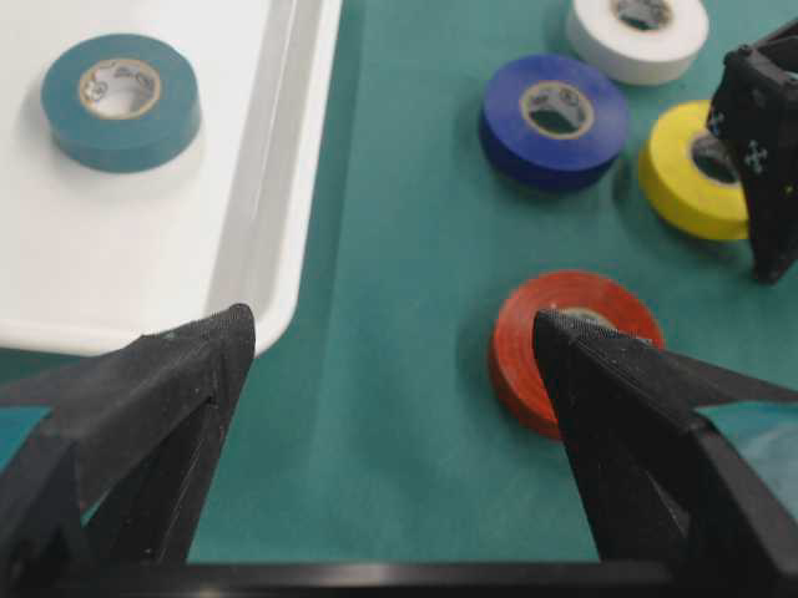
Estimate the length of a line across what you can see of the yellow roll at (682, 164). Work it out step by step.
Real size ≈ 6.8 cm
Opposite edges: (663, 115), (712, 239)
Size in pixels = √((712 - 663)² + (239 - 115)²) = 133 px
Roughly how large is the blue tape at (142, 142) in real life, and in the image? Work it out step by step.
Real size ≈ 6.9 cm
Opposite edges: (43, 103), (198, 103)
Size in pixels = 198 - 43 = 155 px
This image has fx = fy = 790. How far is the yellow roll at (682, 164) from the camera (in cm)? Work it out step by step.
Distance from the camera = focal length × real size / size in pixels = 790 × 6.8 / 133 = 40.4 cm
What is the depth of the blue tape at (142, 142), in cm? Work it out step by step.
Distance from the camera = focal length × real size / size in pixels = 790 × 6.9 / 155 = 35.2 cm
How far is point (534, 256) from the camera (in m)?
0.38
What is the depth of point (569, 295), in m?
0.34
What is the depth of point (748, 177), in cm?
35.2
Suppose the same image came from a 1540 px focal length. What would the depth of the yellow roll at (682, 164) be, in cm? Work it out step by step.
Distance from the camera = focal length × real size / size in pixels = 1540 × 6.8 / 133 = 78.7 cm
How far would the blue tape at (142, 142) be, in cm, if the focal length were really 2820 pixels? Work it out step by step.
Distance from the camera = focal length × real size / size in pixels = 2820 × 6.9 / 155 = 125.5 cm
